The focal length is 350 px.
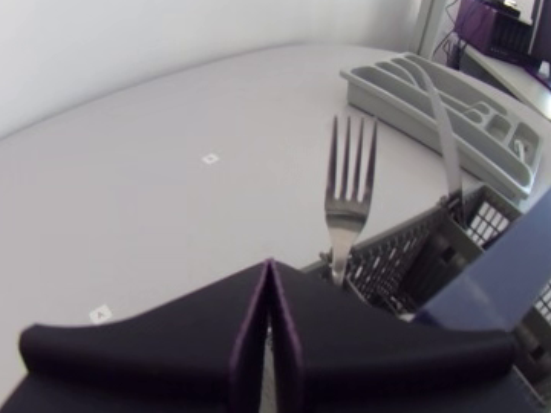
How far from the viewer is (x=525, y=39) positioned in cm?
101.2

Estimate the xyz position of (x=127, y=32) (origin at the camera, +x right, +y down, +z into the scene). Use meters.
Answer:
(-0.251, -0.293, 0.498)

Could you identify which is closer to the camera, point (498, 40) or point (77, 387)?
point (77, 387)

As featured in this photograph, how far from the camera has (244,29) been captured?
67.9 centimetres

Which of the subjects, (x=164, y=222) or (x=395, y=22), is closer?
(x=164, y=222)

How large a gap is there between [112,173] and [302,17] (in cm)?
64.6

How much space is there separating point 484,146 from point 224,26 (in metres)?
0.545

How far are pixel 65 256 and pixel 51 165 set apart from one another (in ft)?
0.528

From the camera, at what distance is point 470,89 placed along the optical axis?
615 mm

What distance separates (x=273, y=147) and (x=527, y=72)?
4.304ft

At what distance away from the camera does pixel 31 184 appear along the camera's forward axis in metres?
0.354

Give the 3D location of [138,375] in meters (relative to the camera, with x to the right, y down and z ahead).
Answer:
(-0.017, 0.021, 0.037)

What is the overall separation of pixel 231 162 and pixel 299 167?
83mm

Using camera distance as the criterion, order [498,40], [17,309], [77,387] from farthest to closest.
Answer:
[498,40]
[17,309]
[77,387]

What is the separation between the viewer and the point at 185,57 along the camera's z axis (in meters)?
0.619

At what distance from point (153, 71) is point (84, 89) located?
13.9 centimetres

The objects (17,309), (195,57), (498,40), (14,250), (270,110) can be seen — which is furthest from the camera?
(498,40)

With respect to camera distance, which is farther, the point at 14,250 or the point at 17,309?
the point at 14,250

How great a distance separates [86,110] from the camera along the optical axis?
1.581 feet

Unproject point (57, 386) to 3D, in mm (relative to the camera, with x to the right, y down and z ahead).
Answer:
(-30, 26, 37)

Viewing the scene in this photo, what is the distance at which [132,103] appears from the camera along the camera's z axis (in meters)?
0.507

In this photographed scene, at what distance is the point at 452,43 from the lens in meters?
1.247

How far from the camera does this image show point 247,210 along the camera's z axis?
1.199 feet
